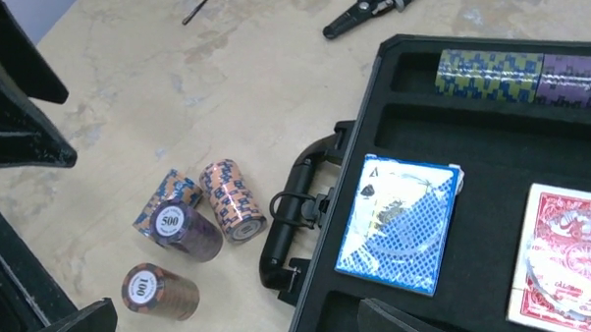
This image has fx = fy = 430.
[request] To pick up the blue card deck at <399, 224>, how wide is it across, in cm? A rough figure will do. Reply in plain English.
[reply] Approximately 6 cm.
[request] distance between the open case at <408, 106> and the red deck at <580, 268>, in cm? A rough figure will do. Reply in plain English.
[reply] Approximately 16 cm.
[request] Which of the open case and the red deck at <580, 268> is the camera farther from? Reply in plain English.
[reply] It would be the open case.
